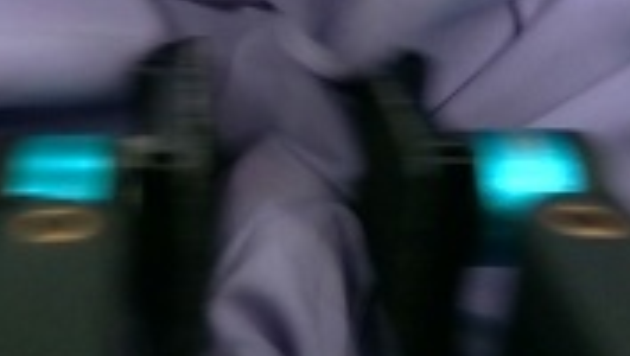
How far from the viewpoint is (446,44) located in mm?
148

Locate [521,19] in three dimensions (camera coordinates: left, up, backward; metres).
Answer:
(-0.040, 0.032, -0.159)

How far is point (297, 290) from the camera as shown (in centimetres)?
11.4

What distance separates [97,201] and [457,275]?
4.4cm

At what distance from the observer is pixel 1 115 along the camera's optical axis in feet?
0.416

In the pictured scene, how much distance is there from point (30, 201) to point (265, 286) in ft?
0.138

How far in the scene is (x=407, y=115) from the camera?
10.2 centimetres

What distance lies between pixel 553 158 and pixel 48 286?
61mm

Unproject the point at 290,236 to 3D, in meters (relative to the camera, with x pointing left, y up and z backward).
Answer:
(0.004, -0.009, -0.120)

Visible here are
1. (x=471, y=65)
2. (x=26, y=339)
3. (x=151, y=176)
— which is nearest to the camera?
(x=26, y=339)

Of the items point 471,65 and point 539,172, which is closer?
point 539,172

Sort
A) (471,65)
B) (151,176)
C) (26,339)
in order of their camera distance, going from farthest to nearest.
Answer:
(471,65)
(151,176)
(26,339)

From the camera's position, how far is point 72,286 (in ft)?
0.226

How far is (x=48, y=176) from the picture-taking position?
86 millimetres

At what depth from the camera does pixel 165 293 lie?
0.094 metres

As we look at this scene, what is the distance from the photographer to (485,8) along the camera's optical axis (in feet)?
0.510

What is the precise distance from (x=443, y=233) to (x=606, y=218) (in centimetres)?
1.8

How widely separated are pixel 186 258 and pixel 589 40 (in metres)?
0.104

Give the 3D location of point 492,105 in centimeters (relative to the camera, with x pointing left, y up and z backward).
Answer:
(-3.2, 1.4, -14.7)

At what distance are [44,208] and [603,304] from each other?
0.055 meters

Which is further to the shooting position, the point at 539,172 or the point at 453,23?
the point at 453,23

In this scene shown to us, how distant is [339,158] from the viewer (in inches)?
4.96

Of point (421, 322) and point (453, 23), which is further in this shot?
point (453, 23)
